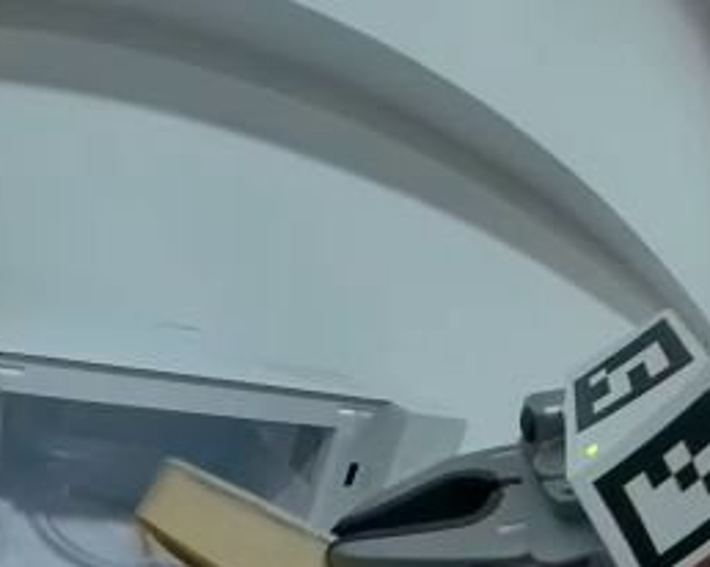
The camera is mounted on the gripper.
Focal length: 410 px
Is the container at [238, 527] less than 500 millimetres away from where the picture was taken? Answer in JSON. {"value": true}
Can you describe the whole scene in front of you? A grey gripper with black-and-white square markers on its mount comes in from the lower right, with a pale yellow object at its tip. Behind it at the lower left is an open white compartment that looks like a microwave. Above that is a plain pale surface crossed by a curved grey band.
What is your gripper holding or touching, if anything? A pale yellow object, perhaps a dish
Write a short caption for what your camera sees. A gripper reaches in from the right beside a pale yellow object, in front of an open white compartment.
